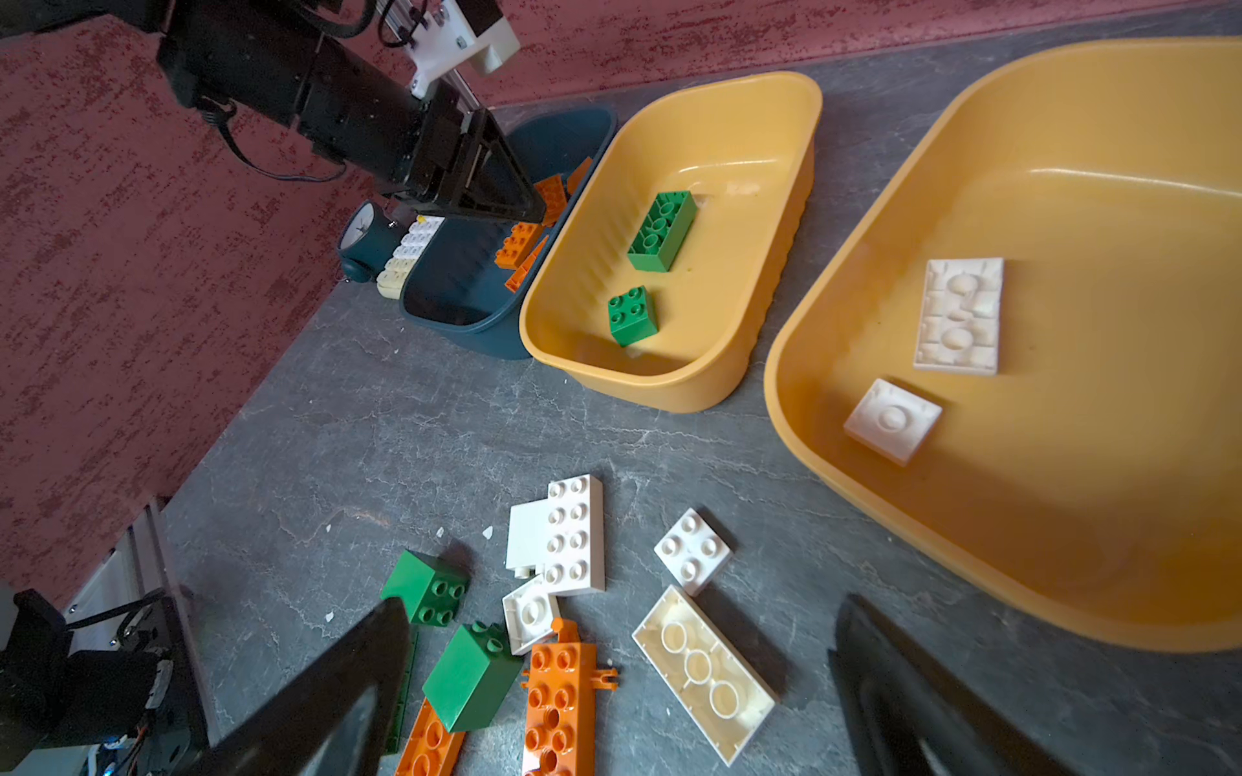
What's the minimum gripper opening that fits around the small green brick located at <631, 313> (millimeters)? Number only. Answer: 34
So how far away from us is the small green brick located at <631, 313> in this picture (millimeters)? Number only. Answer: 322
